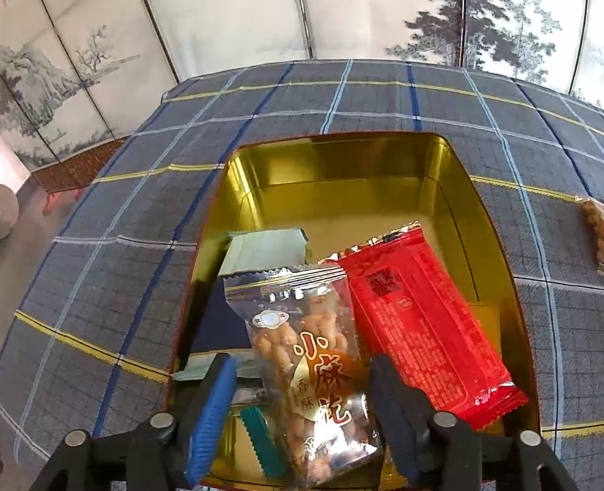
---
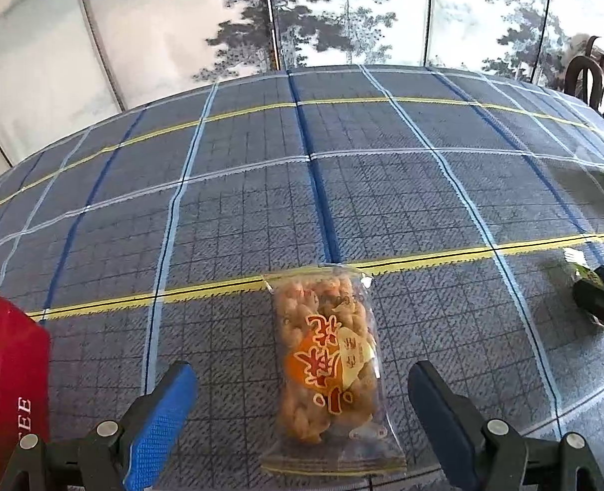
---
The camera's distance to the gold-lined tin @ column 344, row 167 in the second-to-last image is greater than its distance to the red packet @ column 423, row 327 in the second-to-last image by 13.2 centimetres.
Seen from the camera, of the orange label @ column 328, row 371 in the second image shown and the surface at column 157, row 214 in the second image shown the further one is the surface at column 157, row 214 in the second image shown.
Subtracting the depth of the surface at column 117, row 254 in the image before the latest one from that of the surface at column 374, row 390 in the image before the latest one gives -16.8 centimetres.
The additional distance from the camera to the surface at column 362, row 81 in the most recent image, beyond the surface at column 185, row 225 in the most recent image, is 14.8 centimetres.
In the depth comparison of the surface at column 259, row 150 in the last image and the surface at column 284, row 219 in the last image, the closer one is the surface at column 284, row 219 in the last image.
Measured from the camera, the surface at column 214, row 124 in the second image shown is 29.2 centimetres away.
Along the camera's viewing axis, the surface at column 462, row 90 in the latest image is 33.2 centimetres out.
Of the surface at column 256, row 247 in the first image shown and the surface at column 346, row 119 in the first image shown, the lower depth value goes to the surface at column 256, row 247 in the first image shown.
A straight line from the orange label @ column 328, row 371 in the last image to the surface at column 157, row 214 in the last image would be 16.9 centimetres long.
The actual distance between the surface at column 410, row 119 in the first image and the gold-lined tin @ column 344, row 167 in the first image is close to 14.2 centimetres.
